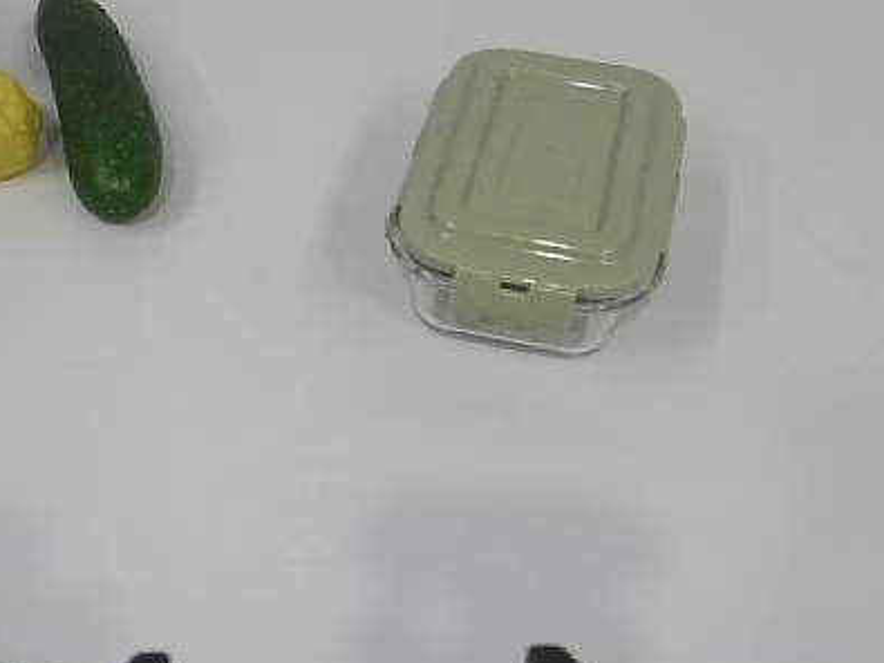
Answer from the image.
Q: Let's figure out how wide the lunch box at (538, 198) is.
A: ~0.104 meters
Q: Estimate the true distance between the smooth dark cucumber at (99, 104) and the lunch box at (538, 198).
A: ~0.204 meters
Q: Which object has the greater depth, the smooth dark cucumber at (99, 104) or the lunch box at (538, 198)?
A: the smooth dark cucumber
